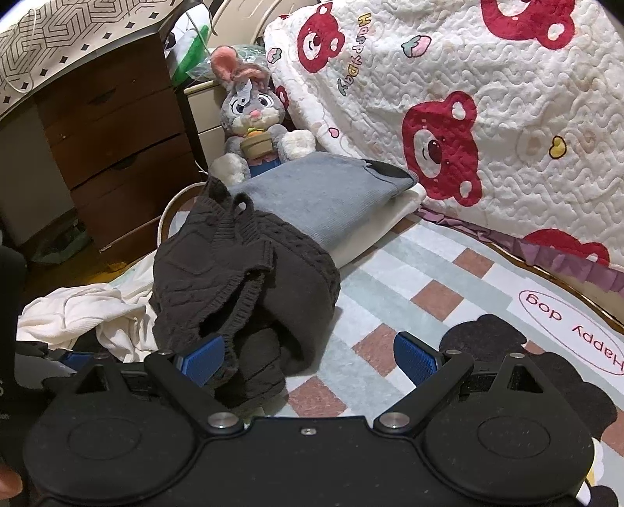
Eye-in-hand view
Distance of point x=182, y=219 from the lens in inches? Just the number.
26.7
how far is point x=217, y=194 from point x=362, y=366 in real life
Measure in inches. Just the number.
14.7
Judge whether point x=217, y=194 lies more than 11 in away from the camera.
yes
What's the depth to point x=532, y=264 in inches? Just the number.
17.7
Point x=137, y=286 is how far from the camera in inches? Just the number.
20.5
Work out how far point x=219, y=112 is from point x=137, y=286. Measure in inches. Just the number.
24.3
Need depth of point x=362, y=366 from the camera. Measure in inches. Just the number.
15.2
